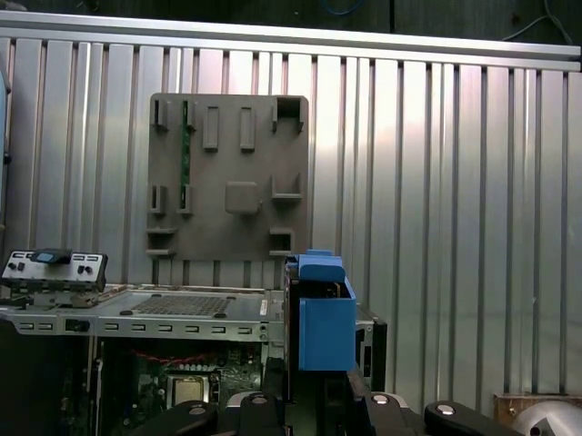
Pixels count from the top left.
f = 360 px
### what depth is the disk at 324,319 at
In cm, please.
11.9 centimetres.

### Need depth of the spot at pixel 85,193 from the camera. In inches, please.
18.3 inches.

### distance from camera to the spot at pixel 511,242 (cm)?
49.3 centimetres.

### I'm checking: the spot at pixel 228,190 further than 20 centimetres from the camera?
Yep.

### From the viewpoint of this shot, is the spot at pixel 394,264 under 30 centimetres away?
Nope.

